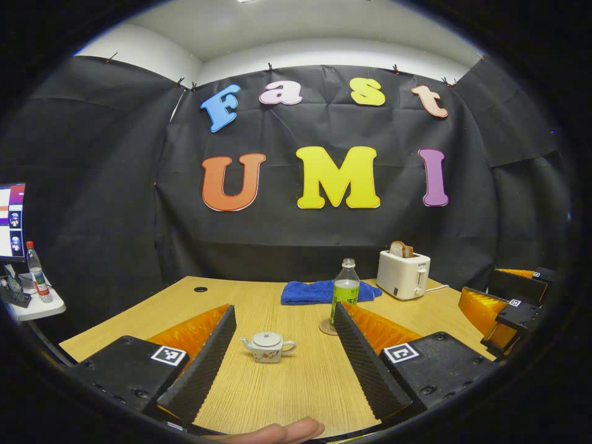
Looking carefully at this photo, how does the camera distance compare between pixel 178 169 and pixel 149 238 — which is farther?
pixel 178 169

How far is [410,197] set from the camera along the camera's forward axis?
27.60 inches

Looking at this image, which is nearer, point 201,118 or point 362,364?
point 362,364

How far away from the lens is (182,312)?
0.429m

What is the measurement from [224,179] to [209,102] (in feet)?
2.028

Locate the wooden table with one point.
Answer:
(282,388)

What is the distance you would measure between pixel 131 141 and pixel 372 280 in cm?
129.0

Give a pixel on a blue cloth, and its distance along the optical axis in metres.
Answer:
(319,291), 0.587 metres

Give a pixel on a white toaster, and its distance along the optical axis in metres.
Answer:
[403,274], 0.511 metres

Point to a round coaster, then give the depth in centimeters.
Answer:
[327, 327], 40.6 centimeters

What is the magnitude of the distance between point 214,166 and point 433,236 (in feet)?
3.397

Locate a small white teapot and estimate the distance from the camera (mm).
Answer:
[268, 346], 261 mm

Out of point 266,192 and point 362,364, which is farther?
point 266,192

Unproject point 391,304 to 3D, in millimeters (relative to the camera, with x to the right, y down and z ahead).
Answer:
(298, 280, 502)

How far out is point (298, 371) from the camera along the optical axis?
25.1 centimetres

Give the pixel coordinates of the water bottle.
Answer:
(345, 291)

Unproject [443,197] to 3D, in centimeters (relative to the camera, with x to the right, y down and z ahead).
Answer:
(63.2, -12.4, 66.4)

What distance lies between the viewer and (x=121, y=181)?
0.595 meters

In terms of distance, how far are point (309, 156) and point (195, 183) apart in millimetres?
527

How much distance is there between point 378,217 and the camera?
28.40 inches

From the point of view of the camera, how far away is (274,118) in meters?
0.809

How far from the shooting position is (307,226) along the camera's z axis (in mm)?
747

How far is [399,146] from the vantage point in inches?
28.46
